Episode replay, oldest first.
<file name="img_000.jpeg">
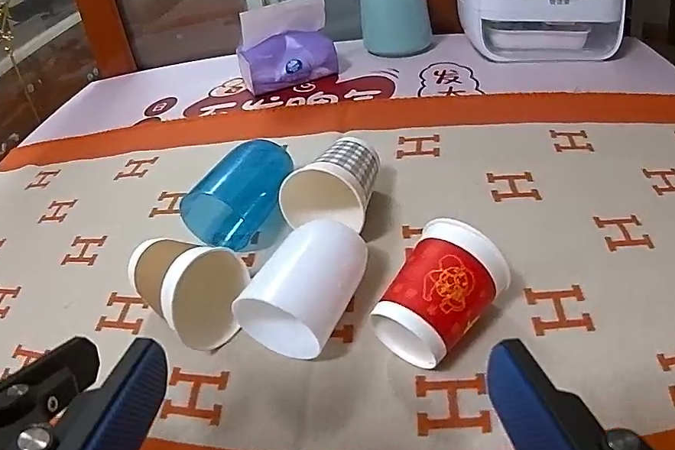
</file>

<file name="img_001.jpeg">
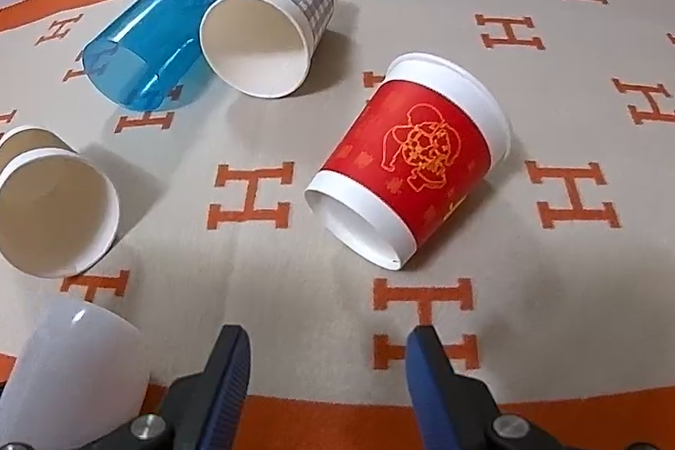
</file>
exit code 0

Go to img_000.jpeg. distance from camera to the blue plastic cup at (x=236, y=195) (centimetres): 38
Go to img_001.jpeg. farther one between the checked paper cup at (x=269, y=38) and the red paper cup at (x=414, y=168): checked paper cup
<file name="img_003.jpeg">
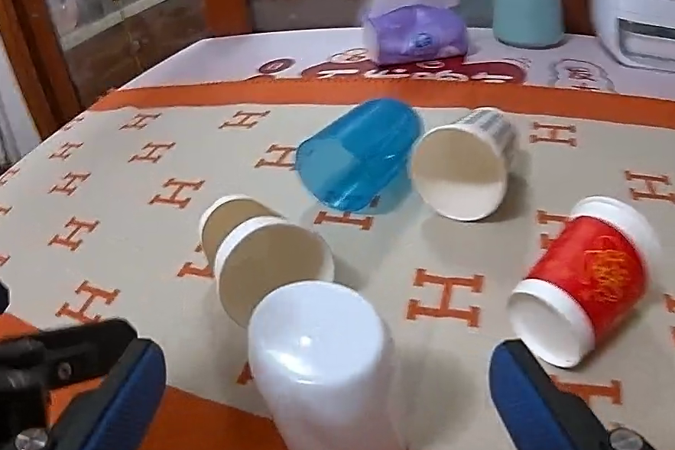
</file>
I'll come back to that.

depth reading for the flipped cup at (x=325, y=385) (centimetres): 15
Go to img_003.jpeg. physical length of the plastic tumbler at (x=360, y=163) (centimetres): 11
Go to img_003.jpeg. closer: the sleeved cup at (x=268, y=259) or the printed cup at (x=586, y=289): printed cup
